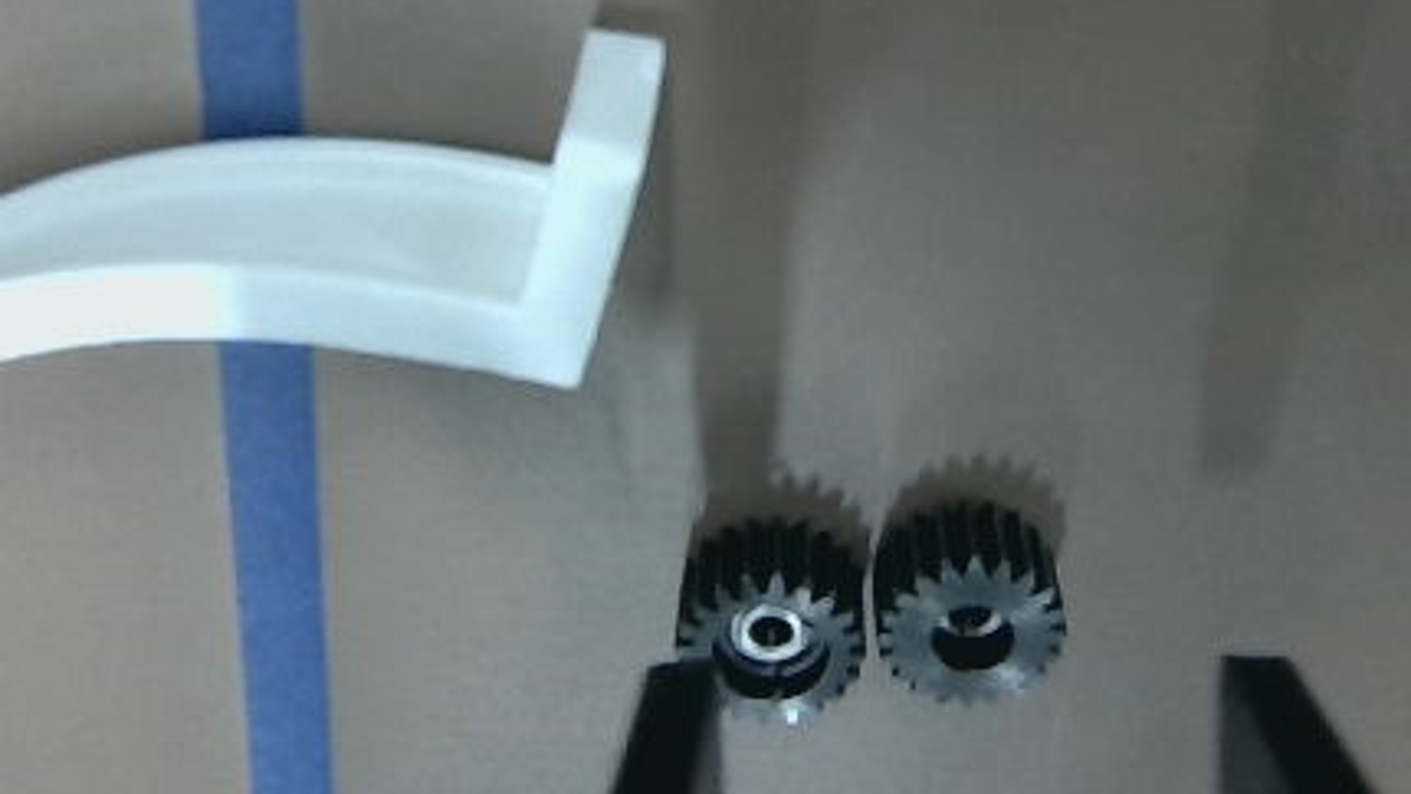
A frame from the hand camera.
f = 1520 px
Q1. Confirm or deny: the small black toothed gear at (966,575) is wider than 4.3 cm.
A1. No

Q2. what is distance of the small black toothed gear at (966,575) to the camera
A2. About 16.9 cm

